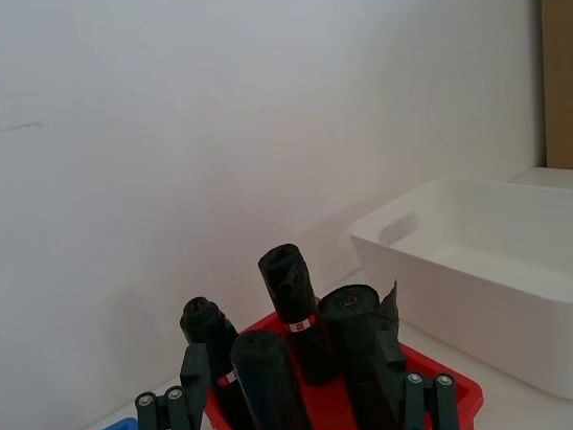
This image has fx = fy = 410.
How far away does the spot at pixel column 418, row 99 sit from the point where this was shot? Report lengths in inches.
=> 26.1 in.
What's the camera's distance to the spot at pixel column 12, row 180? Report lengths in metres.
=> 0.411 m.
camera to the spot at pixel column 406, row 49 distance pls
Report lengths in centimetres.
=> 63.1 cm.
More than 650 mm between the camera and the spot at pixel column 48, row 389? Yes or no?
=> No.
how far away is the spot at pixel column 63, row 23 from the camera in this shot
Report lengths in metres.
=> 0.411 m.
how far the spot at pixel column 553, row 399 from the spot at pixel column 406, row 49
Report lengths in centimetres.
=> 49.5 cm.
